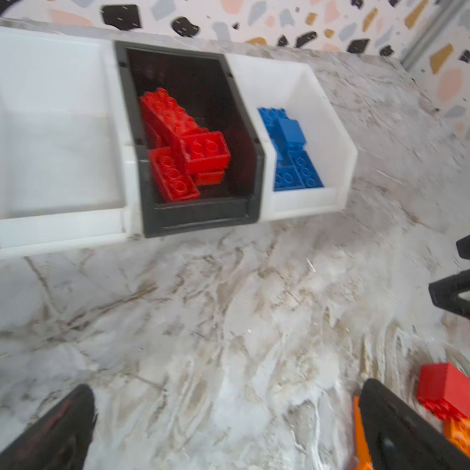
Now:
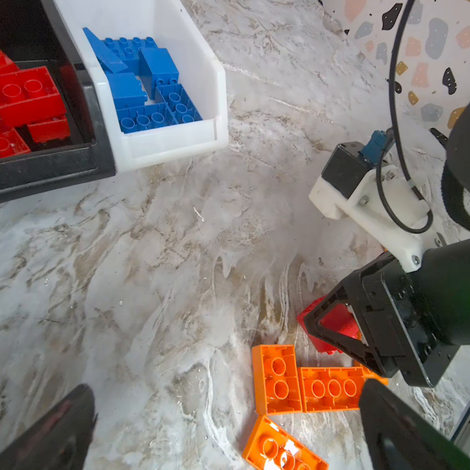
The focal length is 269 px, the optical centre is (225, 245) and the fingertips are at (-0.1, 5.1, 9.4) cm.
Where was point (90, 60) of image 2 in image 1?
[263, 136]
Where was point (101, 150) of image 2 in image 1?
[255, 203]
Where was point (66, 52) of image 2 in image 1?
[247, 127]
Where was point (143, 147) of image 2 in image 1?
[282, 203]
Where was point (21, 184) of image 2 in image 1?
[196, 222]
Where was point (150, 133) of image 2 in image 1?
[289, 193]
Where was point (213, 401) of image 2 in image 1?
[319, 438]
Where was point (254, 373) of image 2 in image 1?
[355, 421]
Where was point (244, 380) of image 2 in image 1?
[345, 426]
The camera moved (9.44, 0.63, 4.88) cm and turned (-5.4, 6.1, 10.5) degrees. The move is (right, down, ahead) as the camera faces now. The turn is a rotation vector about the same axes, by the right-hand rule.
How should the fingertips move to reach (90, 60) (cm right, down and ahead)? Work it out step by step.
In image 1: (263, 136)
Lens distortion: small
Without the rotation = (263, 136) rotated by (5.4, -6.1, -10.5) degrees = (212, 103)
Shift in x = 212 - 90 = 122 px
Pixels from centre = 212 - 225 = -13 px
Depth = (focal length * move right - pixels from centre * move ahead) / shift = (269 * 9.44 - (-13) * 4.88) / 122 = (2539.36 - (-63.44)) / 122 = 2602.8 / 122 = 21.3 cm
Right of the camera: about -10.7 cm
Down from the camera: about -13.8 cm
Offset = (right, down, depth) - fingertips = (-10.7, -13.8, 21.3) - (-0.1, 5.1, 9.4) = (-10.6, -18.9, 11.9) cm
Would the fingertips close on that exact spot? no
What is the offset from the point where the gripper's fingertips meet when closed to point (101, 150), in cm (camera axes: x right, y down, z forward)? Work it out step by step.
In image 1: (255, 203)
Lens distortion: small
Without the rotation = (255, 203) rotated by (5.4, -6.1, -10.5) degrees = (216, 175)
Shift in x = 216 - 101 = 115 px
Pixels from centre = 216 - 225 = -9 px
Depth = (focal length * move right - pixels from centre * move ahead) / shift = (269 * 9.44 - (-9) * 4.88) / 115 = (2539.36 - (-43.92)) / 115 = 2583.28 / 115 = 22.5 cm
Right of the camera: about -10.3 cm
Down from the camera: about -7.4 cm
Offset = (right, down, depth) - fingertips = (-10.3, -7.4, 22.5) - (-0.1, 5.1, 9.4) = (-10.2, -12.5, 13.1) cm
Would the fingertips close on that exact spot? no
